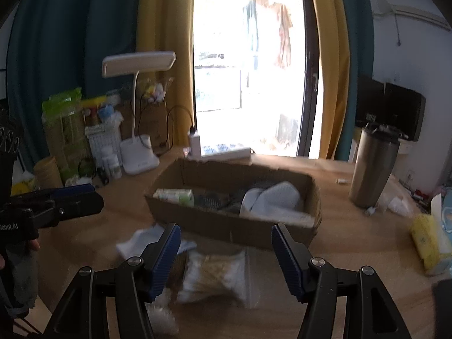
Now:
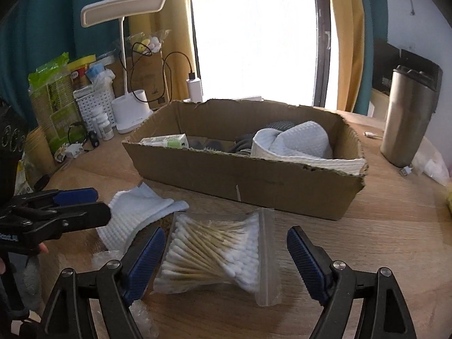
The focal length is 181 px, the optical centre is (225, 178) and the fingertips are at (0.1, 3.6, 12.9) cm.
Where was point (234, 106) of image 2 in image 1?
[229, 168]
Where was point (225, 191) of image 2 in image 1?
[221, 235]
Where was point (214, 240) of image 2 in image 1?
[216, 268]
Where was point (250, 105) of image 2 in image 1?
[240, 168]
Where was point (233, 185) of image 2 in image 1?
[227, 231]
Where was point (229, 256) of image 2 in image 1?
[226, 277]
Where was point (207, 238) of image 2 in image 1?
[211, 266]
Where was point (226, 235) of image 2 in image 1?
[224, 265]
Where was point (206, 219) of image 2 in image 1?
[209, 254]
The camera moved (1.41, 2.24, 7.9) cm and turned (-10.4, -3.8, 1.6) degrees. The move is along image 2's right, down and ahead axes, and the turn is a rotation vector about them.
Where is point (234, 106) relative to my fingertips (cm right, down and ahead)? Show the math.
Match in image 1: (229, 168)
Lens distortion: too large to triangulate
Depth by eye ≈ 24.0 cm
Right of the camera ≈ 1.4 cm
Down from the camera ≈ -10.1 cm
Offset = (right, down, depth) - fingertips = (1.4, -10.1, 24.0) - (0.1, 3.6, 12.9) = (1.3, -13.7, 11.1) cm
Between the fingers? no
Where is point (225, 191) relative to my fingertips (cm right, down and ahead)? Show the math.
Match in image 1: (221, 235)
Lens distortion: small
Corrected for the turn = (221, 235) rotated by (10.4, 3.8, -1.6) degrees = (234, 200)
Parallax in x = 234 - 225 = 9 px, too small to triangulate
Depth by eye ≈ 18.3 cm
Right of the camera = (x - centre x) * depth / focal length = (225 - 225) * 18.3 / 181 = 0.0 cm
Down from the camera = (y - centre y) * depth / focal length = (191 - 178) * 18.3 / 181 = 1.3 cm
Offset = (right, down, depth) - fingertips = (0.0, 1.3, 18.3) - (0.1, 3.6, 12.9) = (-0.1, -2.3, 5.4) cm
Between the fingers? no
